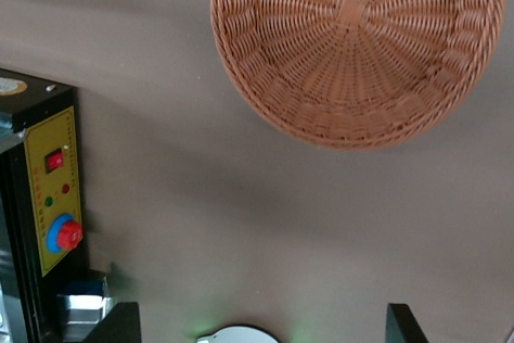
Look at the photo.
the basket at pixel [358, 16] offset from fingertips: 8.1 centimetres right, 17.4 centimetres up, 33.2 centimetres forward
